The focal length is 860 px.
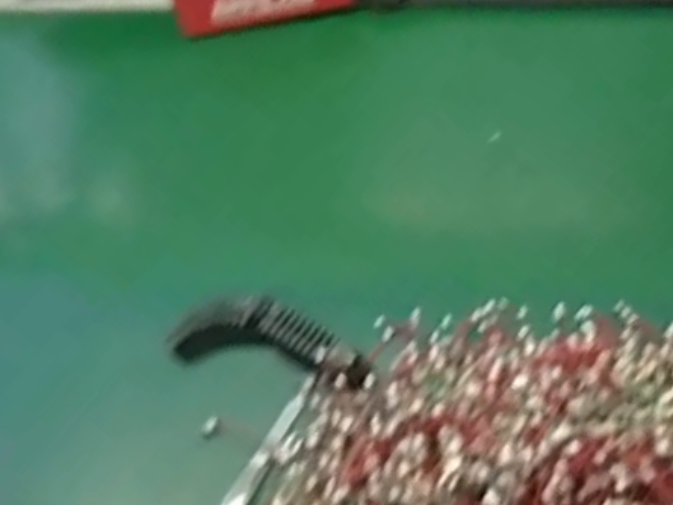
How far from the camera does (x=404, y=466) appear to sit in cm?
51.0

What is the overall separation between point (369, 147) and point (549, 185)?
0.215 m

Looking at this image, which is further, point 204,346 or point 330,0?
point 330,0

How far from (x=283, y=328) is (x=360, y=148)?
43.3 cm

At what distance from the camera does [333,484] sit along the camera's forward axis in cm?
53.2

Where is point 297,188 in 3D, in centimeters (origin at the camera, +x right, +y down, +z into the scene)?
(-4.3, -7.6, 101.1)

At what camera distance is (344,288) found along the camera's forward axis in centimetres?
103.8

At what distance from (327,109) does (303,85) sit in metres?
0.038

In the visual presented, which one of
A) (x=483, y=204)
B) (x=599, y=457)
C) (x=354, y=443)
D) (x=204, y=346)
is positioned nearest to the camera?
(x=599, y=457)

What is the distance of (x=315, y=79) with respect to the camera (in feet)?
3.163

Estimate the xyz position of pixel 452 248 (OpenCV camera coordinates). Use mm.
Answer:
(142, -5, 1032)

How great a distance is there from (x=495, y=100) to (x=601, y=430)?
1.823ft

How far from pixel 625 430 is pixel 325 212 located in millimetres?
607

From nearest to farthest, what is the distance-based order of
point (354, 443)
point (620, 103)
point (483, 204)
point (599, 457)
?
point (599, 457)
point (354, 443)
point (620, 103)
point (483, 204)

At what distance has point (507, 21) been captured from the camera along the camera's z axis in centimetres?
88.6

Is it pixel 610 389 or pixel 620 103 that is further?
pixel 620 103

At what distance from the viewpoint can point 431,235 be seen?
1.030 m

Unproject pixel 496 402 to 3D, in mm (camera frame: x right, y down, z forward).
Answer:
(92, 85, 490)

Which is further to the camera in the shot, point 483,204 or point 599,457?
point 483,204

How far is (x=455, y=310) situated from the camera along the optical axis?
3.438 ft

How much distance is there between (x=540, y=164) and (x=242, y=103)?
34.7cm

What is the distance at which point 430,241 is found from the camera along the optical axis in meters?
1.033

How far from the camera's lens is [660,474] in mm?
452
